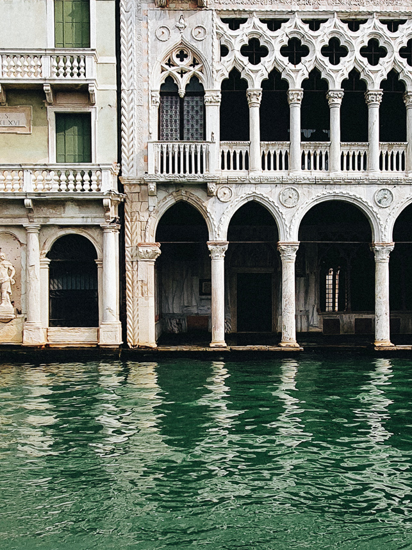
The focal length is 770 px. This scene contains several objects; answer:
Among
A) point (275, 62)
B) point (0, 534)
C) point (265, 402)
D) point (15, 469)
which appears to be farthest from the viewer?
point (275, 62)

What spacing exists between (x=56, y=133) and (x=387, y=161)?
945 centimetres

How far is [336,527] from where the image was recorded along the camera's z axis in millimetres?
8310

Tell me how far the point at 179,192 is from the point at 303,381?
23.5ft

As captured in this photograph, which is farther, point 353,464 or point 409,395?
point 409,395

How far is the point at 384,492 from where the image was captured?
9.53 m

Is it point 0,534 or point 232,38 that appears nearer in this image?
point 0,534

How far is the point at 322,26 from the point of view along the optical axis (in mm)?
21704

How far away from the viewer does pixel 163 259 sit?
25123mm

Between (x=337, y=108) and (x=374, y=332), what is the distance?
7.44 m

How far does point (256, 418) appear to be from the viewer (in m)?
13.6

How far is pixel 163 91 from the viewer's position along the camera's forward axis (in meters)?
22.0

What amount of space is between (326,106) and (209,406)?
11.9 meters

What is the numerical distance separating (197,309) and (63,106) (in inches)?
310

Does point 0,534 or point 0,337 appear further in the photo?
point 0,337

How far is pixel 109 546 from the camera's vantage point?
7.87 m

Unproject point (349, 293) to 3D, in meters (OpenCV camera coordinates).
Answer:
(4.79, 0.60, 25.73)

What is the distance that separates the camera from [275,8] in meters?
21.6

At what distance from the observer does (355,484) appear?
9.87m

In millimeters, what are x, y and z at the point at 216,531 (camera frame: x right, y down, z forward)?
(112, 2716, 8279)

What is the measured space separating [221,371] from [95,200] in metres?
6.12

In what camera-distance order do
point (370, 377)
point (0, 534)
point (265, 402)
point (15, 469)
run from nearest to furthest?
1. point (0, 534)
2. point (15, 469)
3. point (265, 402)
4. point (370, 377)

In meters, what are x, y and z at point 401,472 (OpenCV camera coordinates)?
(2.62, 2.64, 10.38)
